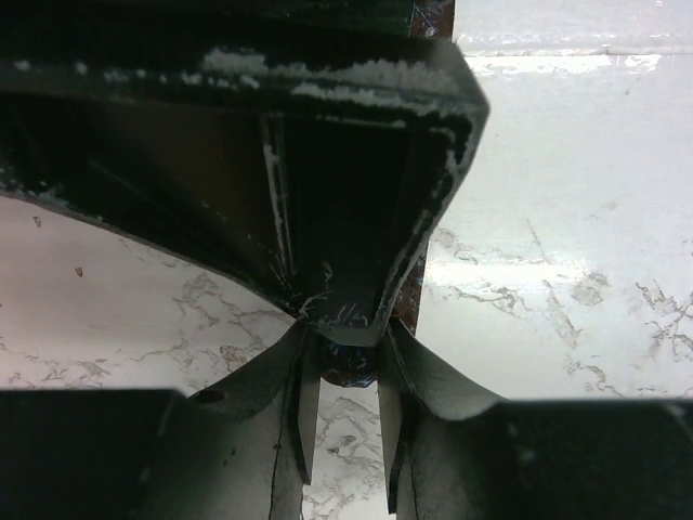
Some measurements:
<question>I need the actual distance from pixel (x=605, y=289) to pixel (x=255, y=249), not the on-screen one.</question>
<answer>133 mm.</answer>
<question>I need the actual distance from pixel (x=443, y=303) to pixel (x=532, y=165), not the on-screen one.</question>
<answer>57 mm.</answer>
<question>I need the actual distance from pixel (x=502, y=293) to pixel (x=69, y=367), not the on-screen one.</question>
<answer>171 mm.</answer>
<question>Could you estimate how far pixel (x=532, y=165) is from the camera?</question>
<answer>144 mm.</answer>
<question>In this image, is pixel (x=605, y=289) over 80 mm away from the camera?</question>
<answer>Yes.</answer>
